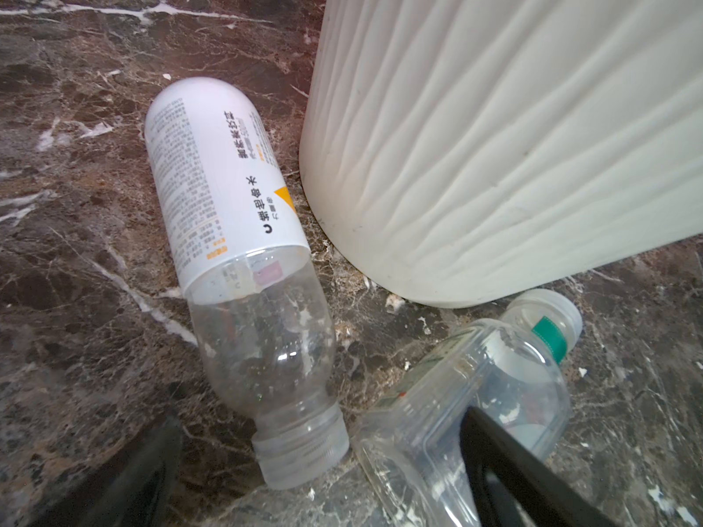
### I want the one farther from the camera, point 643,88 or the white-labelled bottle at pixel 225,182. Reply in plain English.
Farther: the white-labelled bottle at pixel 225,182

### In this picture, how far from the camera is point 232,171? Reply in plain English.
I'd say 130 mm.

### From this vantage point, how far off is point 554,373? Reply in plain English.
Approximately 168 mm.

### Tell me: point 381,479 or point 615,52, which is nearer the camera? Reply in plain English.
Pretty sure it's point 615,52.

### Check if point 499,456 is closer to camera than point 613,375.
yes

